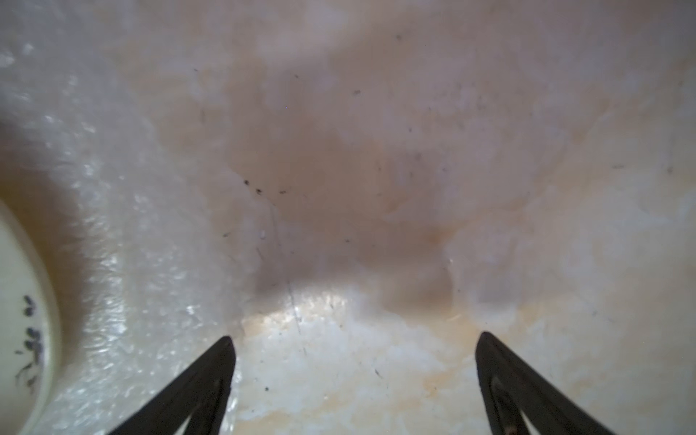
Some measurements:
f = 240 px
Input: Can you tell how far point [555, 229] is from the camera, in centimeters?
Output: Estimated at 11.1 centimeters.
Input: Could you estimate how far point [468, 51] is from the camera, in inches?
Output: Close to 3.7 inches.
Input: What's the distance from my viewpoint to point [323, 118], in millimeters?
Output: Estimated at 97 millimeters.
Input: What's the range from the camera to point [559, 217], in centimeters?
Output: It's about 10.9 centimeters away.
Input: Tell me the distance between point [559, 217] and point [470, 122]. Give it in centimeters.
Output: About 5.9 centimeters apart.
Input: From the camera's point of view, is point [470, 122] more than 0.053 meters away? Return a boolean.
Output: true
